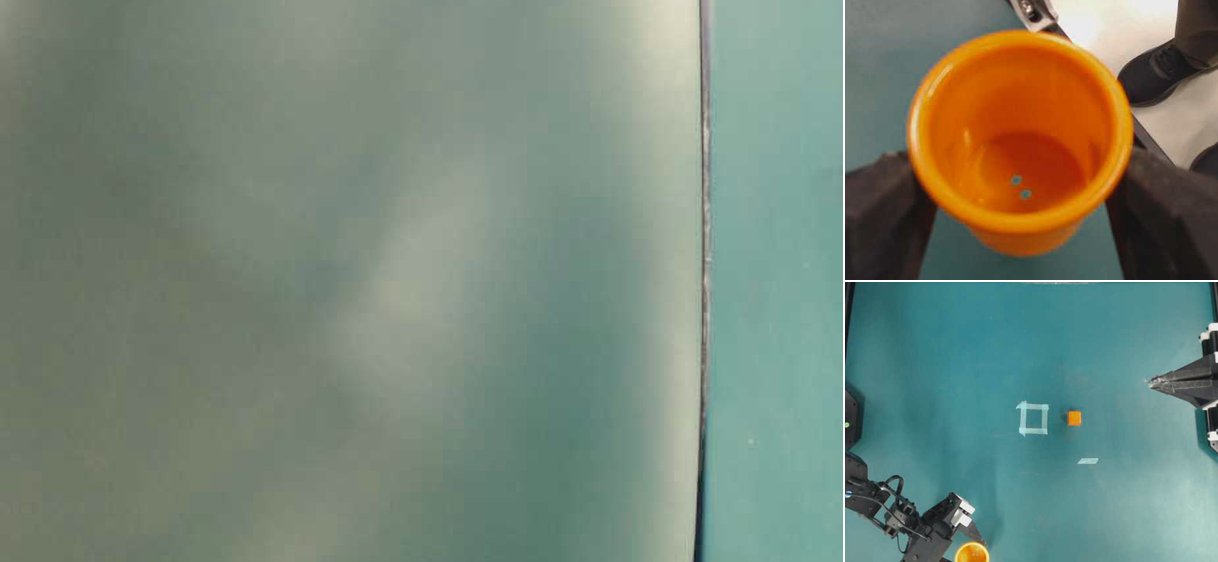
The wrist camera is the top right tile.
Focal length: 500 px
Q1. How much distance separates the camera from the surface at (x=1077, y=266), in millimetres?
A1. 200

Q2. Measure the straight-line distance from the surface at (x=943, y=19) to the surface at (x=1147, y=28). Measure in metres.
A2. 1.072

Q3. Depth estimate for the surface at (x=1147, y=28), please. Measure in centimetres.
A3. 124.5

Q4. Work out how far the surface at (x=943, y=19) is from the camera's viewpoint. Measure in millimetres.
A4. 250

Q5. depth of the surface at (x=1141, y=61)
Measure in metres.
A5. 1.206

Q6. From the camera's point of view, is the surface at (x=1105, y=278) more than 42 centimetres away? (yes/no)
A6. no

